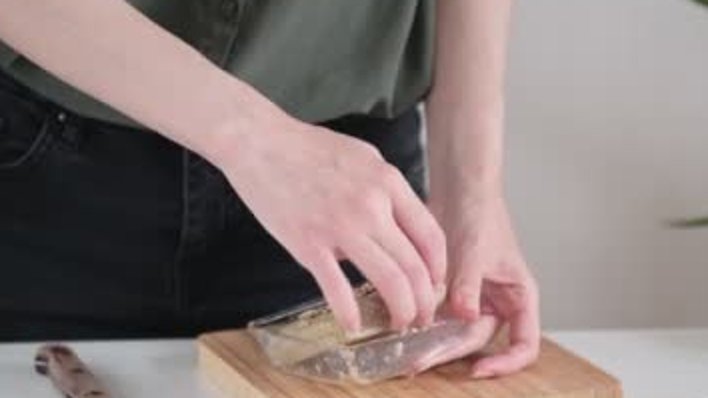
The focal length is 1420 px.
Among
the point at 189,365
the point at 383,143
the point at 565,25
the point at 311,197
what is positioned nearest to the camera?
the point at 311,197

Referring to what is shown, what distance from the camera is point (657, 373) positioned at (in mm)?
1058

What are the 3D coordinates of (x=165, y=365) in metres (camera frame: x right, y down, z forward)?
(-0.14, 0.12, 1.07)

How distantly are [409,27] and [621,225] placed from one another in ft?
2.74

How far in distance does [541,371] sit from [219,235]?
36 centimetres

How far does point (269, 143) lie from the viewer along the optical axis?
3.01 feet

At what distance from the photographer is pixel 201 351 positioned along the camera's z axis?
105cm

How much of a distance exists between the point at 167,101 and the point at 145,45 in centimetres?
4

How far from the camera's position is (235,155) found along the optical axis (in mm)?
921

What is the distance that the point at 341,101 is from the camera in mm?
1237

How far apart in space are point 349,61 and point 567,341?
0.31 meters

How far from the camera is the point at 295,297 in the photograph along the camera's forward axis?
4.17 ft

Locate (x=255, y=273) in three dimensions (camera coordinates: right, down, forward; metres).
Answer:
(-0.09, 0.06, 1.25)

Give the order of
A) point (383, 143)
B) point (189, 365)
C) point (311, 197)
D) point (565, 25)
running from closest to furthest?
1. point (311, 197)
2. point (189, 365)
3. point (383, 143)
4. point (565, 25)

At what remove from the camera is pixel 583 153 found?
6.40ft

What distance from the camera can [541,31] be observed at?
188cm

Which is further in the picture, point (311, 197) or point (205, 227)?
point (205, 227)

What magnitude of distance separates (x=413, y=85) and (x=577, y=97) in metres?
0.67

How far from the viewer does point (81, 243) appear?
1258 mm

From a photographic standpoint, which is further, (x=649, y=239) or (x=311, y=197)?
(x=649, y=239)

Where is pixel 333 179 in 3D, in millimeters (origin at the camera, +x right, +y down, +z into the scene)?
(-13, -13, 906)

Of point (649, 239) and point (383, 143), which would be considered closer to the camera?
point (383, 143)

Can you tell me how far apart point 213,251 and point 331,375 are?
0.32 metres
